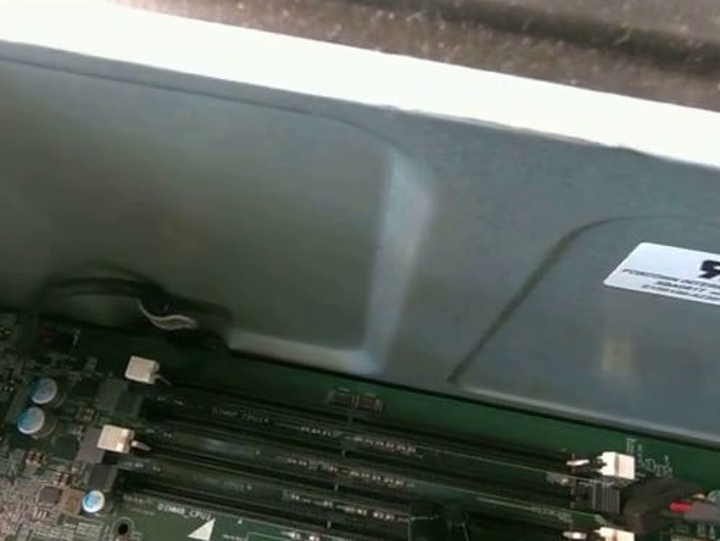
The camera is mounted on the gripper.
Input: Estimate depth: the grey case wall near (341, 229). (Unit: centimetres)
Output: around 10.4 centimetres
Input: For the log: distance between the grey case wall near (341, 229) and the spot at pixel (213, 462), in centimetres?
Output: around 10.4 centimetres
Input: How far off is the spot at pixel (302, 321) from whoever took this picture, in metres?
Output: around 0.161 metres
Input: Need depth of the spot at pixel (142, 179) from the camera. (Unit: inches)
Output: around 4.0 inches
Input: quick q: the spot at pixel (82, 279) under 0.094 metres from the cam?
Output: no
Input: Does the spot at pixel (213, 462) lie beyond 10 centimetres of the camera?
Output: yes
